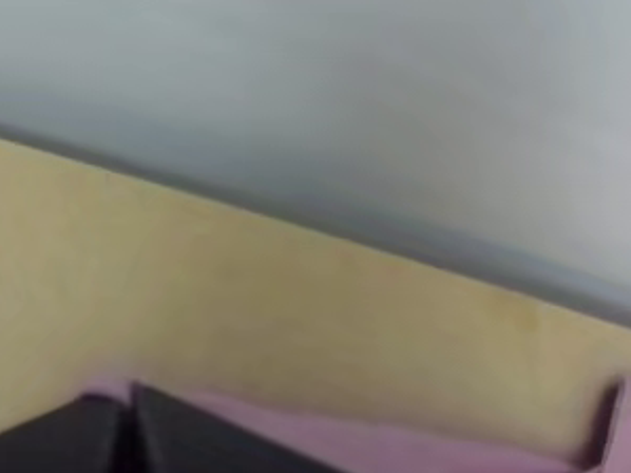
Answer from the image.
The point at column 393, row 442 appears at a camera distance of 35.3 cm.
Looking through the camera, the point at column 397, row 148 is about 36.1 cm away.
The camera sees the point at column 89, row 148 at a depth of 34.8 cm.
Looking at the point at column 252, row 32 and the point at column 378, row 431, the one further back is the point at column 378, row 431.
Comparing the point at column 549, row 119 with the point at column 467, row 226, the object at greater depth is the point at column 467, row 226.
